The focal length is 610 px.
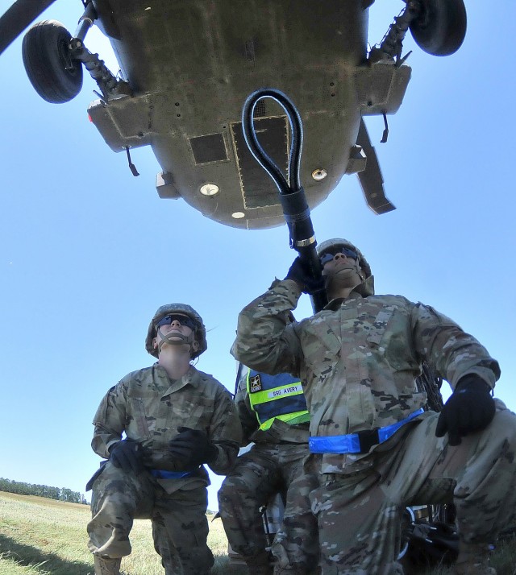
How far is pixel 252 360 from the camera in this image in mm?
3264

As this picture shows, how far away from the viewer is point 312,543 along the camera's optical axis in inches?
126

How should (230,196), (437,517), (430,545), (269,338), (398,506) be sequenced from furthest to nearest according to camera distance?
(230,196) → (437,517) → (430,545) → (269,338) → (398,506)

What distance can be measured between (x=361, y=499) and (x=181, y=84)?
369 centimetres

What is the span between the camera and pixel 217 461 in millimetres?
3873

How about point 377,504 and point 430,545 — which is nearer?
point 377,504

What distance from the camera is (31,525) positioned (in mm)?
6492

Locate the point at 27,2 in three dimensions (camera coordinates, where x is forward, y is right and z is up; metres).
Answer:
(4.30, -1.63, 2.03)

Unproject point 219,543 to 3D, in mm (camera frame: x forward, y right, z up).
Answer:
(6977, -441, -2947)

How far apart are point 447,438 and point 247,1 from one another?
12.1ft

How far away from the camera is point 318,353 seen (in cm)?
333

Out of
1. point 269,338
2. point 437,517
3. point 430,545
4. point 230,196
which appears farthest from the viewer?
point 230,196

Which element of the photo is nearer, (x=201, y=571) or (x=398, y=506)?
(x=398, y=506)

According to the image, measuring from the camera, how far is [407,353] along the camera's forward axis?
3.21m

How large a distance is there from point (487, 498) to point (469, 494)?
0.22 ft

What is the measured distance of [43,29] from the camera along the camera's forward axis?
493 centimetres

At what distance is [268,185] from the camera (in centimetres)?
573

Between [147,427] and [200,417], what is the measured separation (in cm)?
36

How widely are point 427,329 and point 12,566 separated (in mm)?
3568

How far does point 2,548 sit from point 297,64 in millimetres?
4713

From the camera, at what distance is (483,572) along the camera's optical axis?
99.3 inches

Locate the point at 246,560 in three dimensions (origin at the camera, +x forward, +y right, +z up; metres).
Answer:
(3.65, -0.07, -1.64)

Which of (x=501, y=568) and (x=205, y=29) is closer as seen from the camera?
(x=501, y=568)
